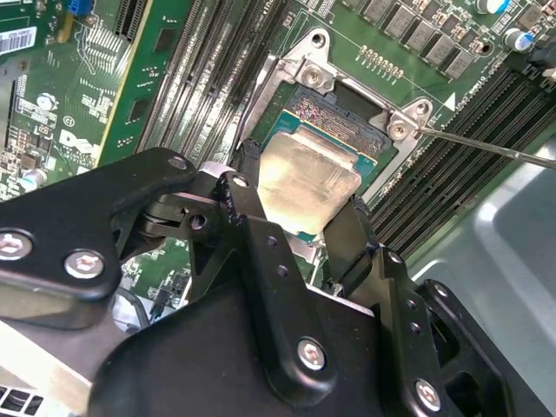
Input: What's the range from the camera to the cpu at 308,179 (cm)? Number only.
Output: 14.2
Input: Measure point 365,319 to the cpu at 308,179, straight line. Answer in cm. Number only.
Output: 6.8
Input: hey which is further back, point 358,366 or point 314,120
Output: point 314,120
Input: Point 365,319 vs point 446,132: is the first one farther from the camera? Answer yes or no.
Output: No
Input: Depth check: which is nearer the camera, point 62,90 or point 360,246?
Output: point 360,246
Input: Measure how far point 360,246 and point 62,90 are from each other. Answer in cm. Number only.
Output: 14.6
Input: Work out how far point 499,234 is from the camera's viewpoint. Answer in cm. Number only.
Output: 16.8
